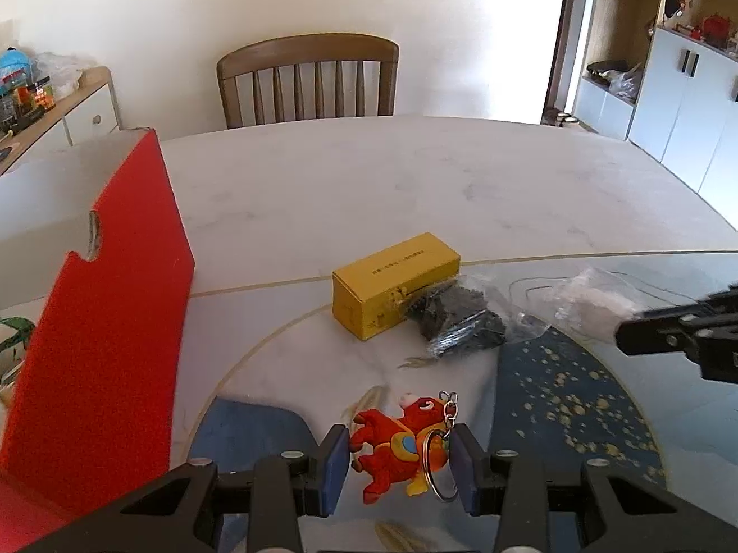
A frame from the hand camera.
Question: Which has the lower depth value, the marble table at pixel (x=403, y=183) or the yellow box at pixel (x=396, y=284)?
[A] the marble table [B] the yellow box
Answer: B

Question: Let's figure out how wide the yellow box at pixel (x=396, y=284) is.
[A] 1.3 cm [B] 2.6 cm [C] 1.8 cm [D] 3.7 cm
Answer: D

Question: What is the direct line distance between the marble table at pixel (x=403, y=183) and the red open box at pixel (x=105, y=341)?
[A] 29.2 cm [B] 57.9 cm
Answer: A

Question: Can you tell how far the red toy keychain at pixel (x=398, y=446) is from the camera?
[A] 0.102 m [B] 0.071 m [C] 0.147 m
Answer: C

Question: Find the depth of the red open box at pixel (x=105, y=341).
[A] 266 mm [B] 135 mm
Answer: B

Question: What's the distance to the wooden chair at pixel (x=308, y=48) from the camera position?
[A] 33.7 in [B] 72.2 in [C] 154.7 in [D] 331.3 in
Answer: A

